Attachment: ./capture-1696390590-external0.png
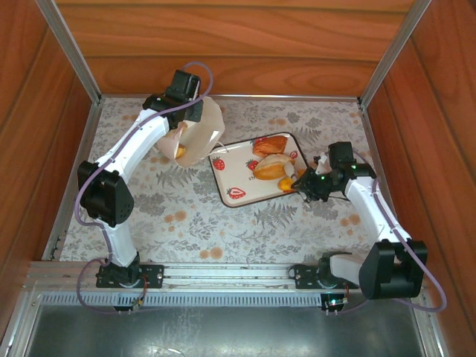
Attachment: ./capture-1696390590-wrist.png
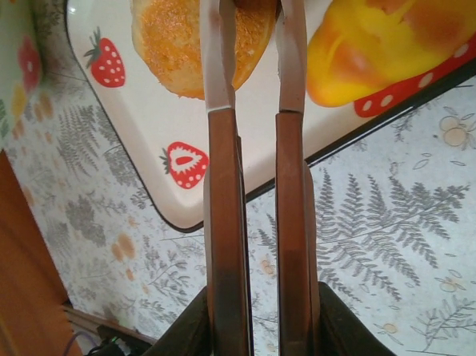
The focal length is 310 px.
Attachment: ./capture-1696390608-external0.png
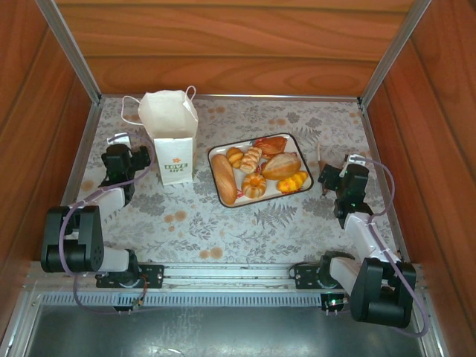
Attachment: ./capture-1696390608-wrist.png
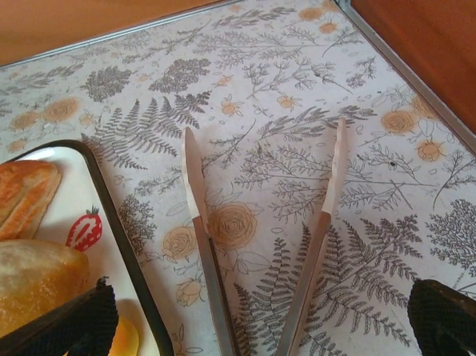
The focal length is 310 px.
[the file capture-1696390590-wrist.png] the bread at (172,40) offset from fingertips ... left by 3.8 cm, then up by 7.1 cm, then forward by 7.2 cm
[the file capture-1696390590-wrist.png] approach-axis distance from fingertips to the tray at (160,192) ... 21.6 cm
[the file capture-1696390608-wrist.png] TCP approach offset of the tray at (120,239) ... 11.6 cm
